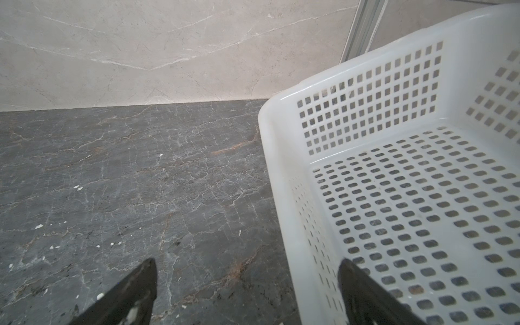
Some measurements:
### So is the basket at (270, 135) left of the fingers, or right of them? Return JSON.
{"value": "right"}

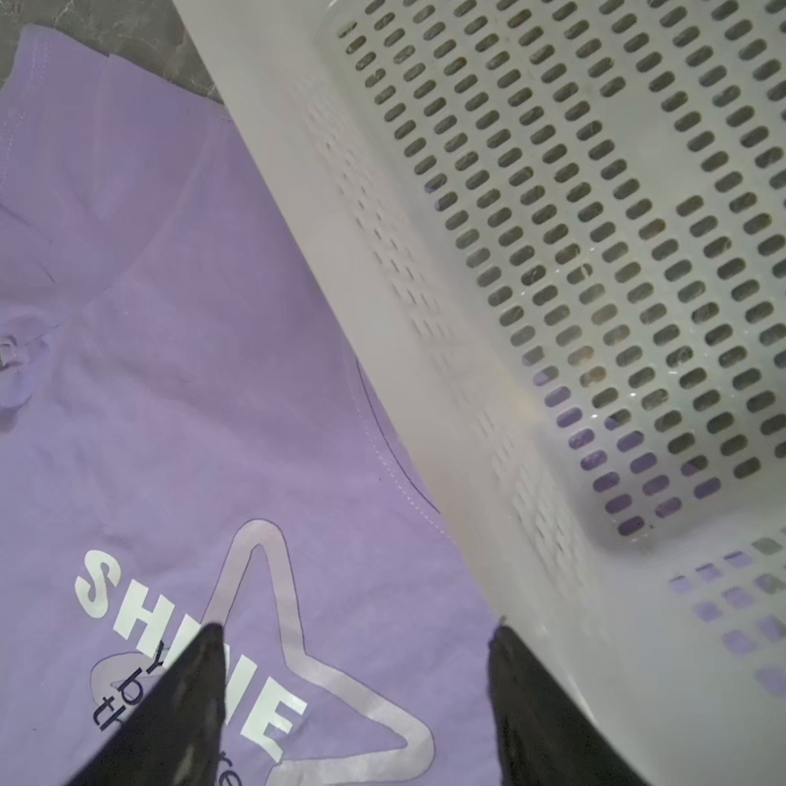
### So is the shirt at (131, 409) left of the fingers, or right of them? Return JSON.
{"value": "left"}

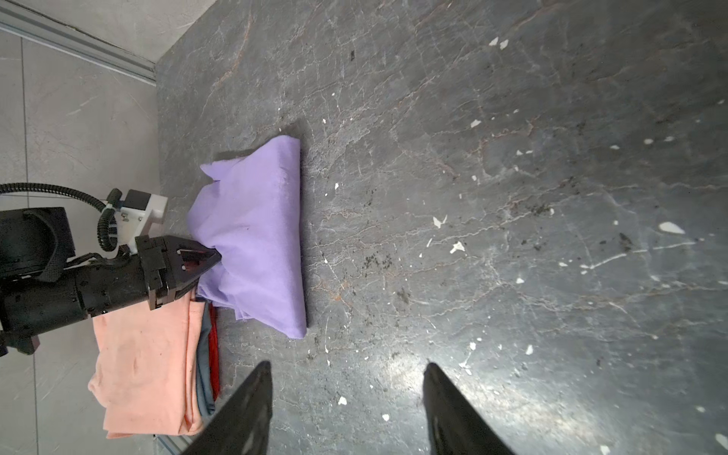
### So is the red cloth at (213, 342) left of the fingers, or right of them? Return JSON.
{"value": "left"}

